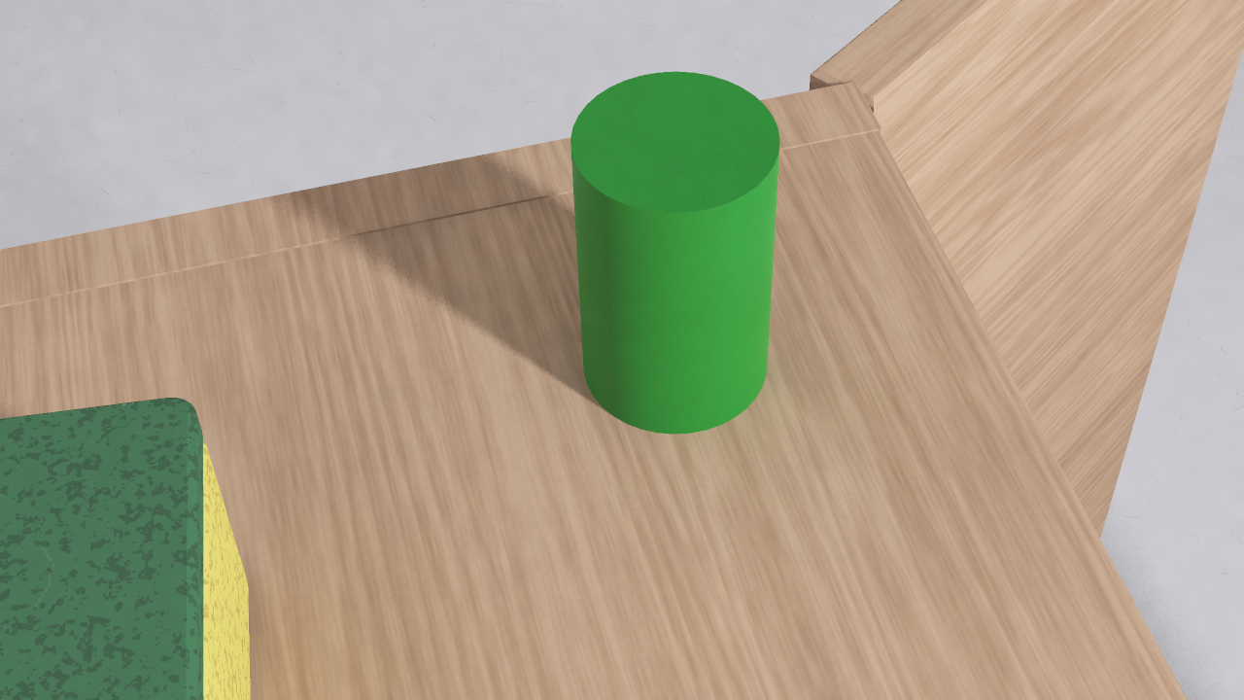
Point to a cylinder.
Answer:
[674, 248]

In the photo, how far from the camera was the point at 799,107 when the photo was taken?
324 mm

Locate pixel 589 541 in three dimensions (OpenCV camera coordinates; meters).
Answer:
(-0.005, 0.027, 0.265)

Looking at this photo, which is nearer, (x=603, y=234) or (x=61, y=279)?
(x=603, y=234)

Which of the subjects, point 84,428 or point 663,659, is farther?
point 663,659

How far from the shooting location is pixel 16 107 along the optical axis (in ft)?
7.158

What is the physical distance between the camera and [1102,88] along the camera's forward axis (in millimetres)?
415

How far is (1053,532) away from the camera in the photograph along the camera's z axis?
264 millimetres

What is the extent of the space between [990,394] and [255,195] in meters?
1.860

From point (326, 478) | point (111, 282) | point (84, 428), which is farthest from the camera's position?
point (111, 282)

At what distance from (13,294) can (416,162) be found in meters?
1.821

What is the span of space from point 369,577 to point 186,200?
1.875m

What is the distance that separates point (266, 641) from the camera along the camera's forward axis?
0.255 m

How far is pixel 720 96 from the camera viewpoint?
0.258 metres

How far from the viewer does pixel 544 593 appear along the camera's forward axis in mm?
259

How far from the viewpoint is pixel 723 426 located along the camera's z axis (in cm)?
27.8

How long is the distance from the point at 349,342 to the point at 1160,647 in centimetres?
149.0

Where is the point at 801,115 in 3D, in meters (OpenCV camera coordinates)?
(0.031, -0.041, 0.323)
